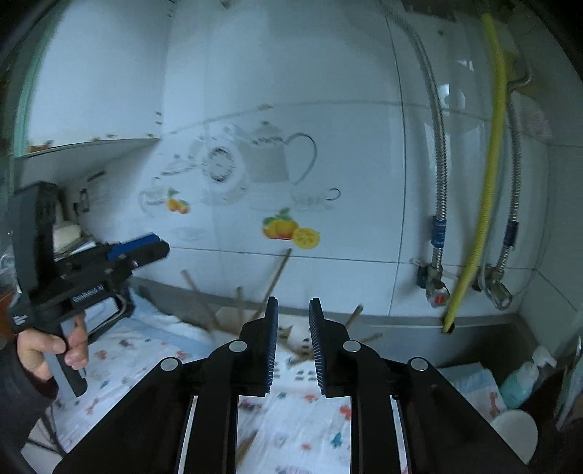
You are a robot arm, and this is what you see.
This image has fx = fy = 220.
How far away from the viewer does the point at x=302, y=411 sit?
31 cm

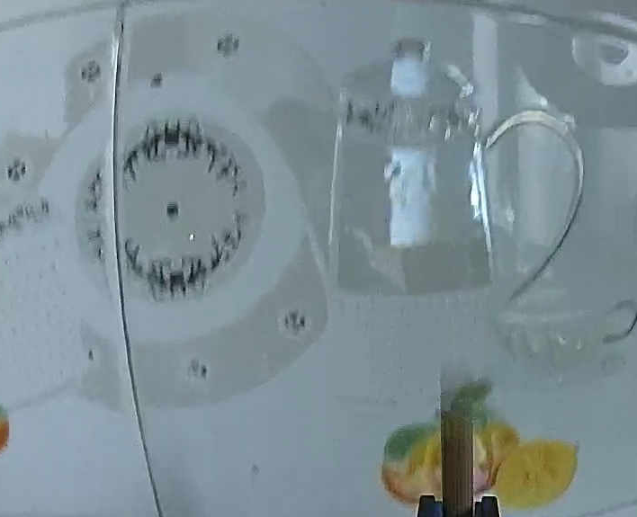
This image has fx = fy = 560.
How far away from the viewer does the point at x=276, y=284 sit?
21 cm

